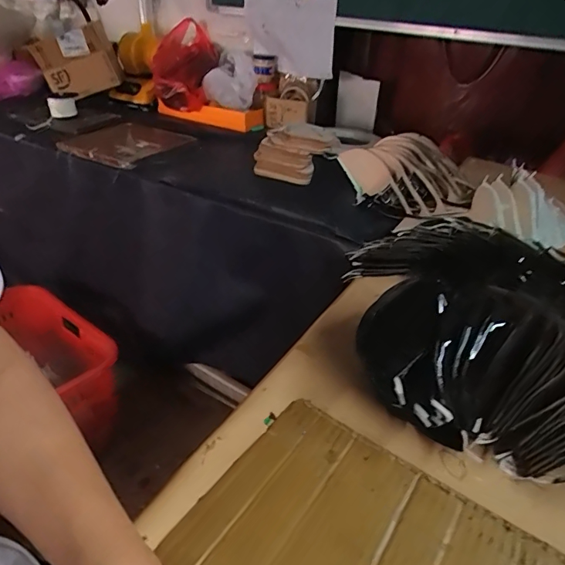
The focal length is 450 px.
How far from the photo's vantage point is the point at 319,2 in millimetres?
1213

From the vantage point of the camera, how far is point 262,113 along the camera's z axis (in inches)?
54.16

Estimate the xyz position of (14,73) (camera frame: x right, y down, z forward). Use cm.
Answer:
(-89.4, -69.6, 149.7)

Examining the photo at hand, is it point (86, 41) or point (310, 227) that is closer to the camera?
point (310, 227)

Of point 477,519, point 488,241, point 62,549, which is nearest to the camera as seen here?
point 62,549

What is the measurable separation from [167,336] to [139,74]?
2.893 feet

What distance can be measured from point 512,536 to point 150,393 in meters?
1.233

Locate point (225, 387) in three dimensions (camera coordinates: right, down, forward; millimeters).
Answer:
(-165, 307, 1308)

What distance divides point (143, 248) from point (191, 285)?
17.3 cm

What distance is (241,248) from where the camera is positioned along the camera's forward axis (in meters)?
0.931

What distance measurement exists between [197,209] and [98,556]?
2.489 feet

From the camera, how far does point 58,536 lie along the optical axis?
265 mm

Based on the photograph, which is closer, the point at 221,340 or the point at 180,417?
the point at 221,340

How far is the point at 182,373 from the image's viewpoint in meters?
1.396

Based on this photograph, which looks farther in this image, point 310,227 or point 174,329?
point 174,329

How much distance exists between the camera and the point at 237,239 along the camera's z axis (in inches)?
36.60

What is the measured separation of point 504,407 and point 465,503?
0.087m

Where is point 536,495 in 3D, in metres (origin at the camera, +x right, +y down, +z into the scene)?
(0.216, 0.181, 0.382)

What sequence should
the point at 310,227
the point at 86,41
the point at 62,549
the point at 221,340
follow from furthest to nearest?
the point at 86,41 > the point at 221,340 > the point at 310,227 > the point at 62,549

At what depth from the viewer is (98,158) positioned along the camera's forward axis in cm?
106.2

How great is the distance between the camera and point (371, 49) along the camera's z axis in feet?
4.458

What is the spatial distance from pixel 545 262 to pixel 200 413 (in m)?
1.083

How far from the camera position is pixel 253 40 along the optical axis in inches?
53.95
